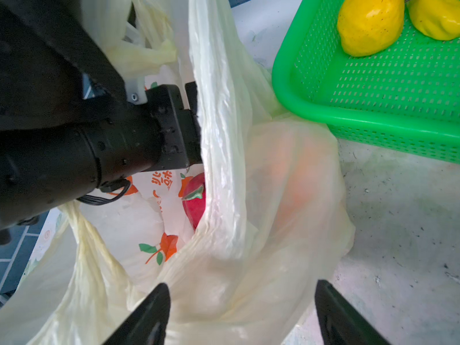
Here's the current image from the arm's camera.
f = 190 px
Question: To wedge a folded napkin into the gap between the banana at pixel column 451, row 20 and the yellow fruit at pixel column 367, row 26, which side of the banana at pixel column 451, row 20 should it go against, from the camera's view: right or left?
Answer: left

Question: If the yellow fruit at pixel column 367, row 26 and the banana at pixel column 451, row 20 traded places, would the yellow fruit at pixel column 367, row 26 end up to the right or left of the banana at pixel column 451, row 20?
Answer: right

